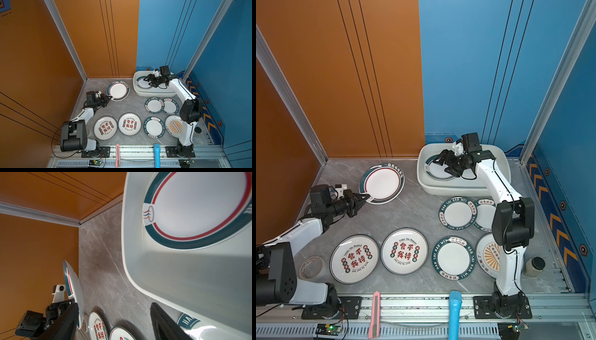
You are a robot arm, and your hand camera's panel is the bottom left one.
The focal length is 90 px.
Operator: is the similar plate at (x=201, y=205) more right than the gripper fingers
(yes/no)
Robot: Yes.
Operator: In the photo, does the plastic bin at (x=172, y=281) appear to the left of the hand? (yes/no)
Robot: No.
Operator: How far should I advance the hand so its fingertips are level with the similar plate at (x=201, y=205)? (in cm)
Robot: About 14.3 centimeters.
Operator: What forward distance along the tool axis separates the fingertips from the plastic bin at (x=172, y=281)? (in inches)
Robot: About 4.8 inches.
